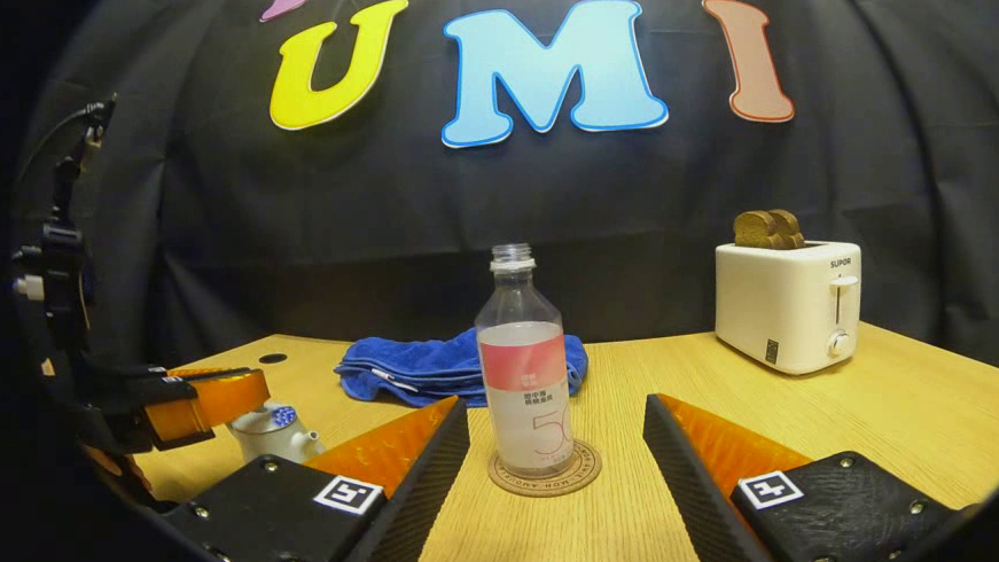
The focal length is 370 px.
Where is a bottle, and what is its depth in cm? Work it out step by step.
Location: (518, 325)
Edge pixels: (482, 366), (564, 354)
Size in the image = sqrt((564 - 482)**2 + (366 - 354)**2) = 83 px
True size ~ 5.4 cm
Distance = focal length * true size / size in the image = 370 * 5.4 / 83 = 24.1 cm
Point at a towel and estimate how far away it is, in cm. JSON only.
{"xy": [427, 371], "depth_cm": 39.8}
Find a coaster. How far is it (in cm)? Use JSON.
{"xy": [579, 474], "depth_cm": 24.2}
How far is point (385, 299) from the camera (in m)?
0.607
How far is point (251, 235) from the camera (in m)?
0.610
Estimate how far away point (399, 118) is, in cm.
58.2
